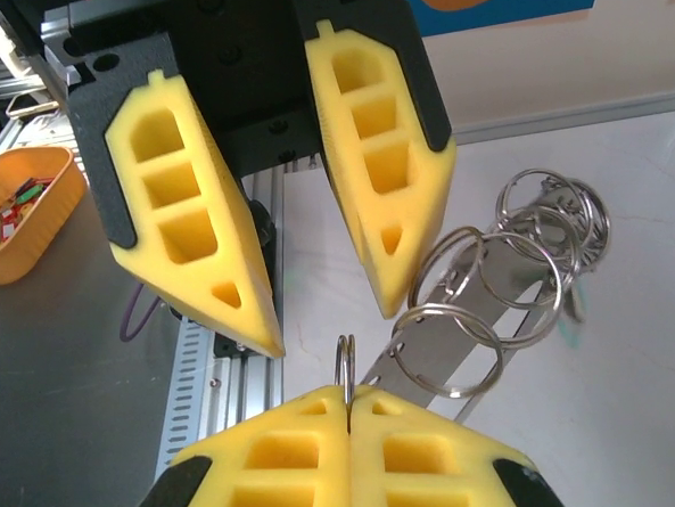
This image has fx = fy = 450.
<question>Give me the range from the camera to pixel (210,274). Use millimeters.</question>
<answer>roughly 91 mm</answer>
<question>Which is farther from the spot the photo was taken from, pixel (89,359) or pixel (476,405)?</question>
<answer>pixel (89,359)</answer>
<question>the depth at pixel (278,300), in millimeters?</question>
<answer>roughly 556 mm</answer>
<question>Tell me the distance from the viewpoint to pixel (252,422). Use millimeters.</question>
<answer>roughly 75 mm</answer>
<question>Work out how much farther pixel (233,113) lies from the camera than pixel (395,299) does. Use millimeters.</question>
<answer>roughly 43 mm</answer>
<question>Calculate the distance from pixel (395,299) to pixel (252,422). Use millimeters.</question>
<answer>roughly 37 mm</answer>
